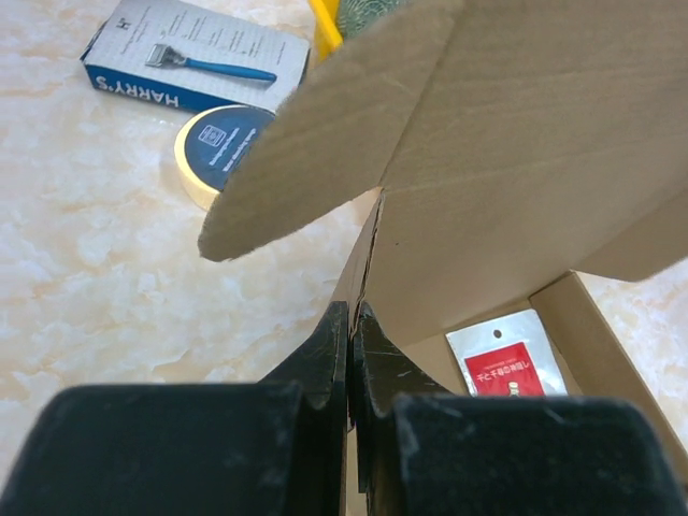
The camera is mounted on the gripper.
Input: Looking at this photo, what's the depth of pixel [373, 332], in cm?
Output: Roughly 11 centimetres
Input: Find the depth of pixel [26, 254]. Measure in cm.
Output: Roughly 32 centimetres
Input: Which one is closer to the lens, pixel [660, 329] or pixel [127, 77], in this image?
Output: Pixel [127, 77]
